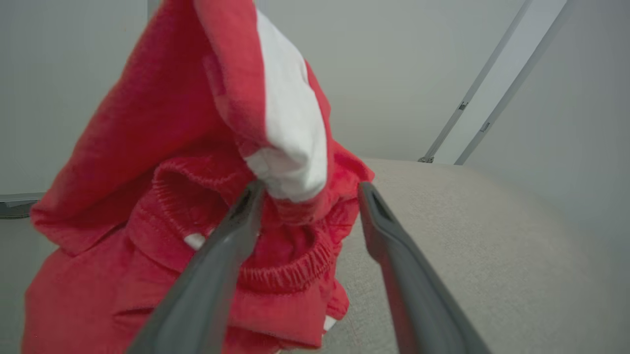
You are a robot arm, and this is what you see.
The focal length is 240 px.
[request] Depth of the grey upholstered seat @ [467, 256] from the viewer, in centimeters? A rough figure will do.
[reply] 31 cm
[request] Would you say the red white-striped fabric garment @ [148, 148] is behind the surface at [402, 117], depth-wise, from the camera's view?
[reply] no
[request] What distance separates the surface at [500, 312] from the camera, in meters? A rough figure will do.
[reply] 0.24 m
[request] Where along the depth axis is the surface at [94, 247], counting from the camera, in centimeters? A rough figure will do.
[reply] 14 cm
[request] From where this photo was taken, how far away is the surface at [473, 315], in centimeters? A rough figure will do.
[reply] 23 cm
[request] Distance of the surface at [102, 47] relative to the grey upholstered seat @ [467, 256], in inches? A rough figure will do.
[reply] 26 in
